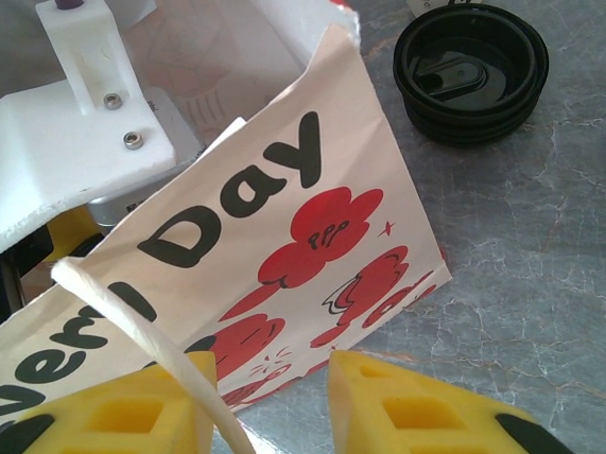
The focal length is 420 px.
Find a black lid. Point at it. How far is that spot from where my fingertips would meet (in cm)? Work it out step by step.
Where the fingertips would meet: at (272, 368), depth ≈ 9.3 cm
Black lid: at (470, 63), depth ≈ 27.8 cm
Ahead = object depth − fingertip depth = 27.8 − 9.3 = 18.5 cm
Right of the fingertips ≈ 13.5 cm
Down from the fingertips ≈ -13.6 cm
Total distance = √(ahead² + right² + down²) = √(18.5² + 13.5² + (-13.6)²) = 26.6 cm
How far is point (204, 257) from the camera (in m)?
0.104
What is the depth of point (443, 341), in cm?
27.6
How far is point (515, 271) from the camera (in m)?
0.270
